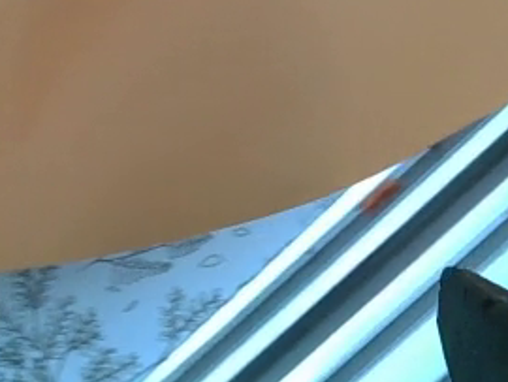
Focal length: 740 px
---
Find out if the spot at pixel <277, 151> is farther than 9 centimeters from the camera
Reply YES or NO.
YES
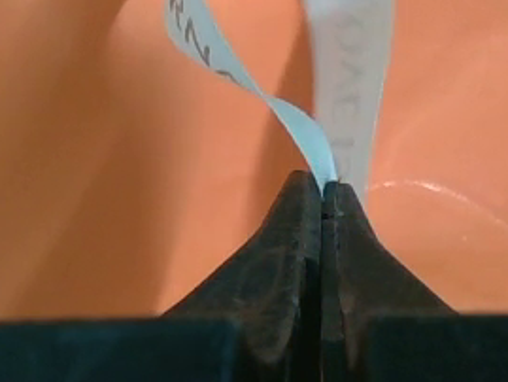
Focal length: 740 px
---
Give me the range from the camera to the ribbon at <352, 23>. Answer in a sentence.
Its depth is about 18.9 centimeters.
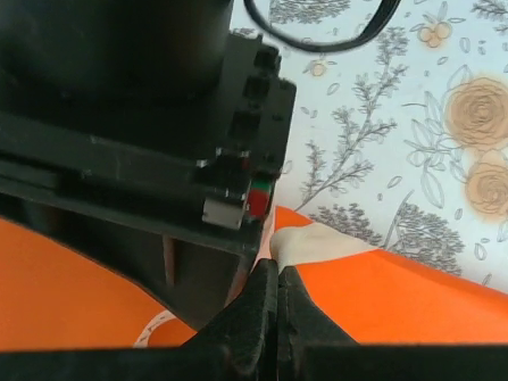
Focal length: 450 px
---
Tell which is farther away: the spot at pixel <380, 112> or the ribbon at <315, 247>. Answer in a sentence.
The spot at pixel <380, 112> sits farther back.
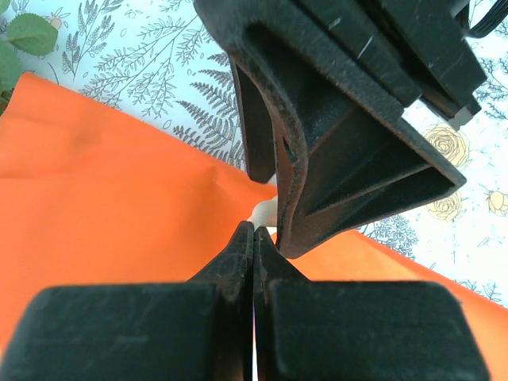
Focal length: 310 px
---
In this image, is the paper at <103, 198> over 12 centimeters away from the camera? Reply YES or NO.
YES
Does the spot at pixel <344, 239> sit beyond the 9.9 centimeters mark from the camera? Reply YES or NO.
YES
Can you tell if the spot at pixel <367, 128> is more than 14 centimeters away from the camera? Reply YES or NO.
NO
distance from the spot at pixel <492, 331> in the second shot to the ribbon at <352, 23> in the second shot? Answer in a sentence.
The distance is about 16.4 centimeters.
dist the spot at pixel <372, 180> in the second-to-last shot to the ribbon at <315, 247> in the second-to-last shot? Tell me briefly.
roughly 6.3 centimeters
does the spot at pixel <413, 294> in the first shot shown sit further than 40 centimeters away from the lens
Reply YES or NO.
NO
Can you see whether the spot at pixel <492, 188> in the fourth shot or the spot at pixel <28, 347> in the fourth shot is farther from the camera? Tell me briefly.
the spot at pixel <492, 188> in the fourth shot
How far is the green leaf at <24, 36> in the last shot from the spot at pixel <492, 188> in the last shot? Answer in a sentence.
My estimate is 37.2 centimeters.
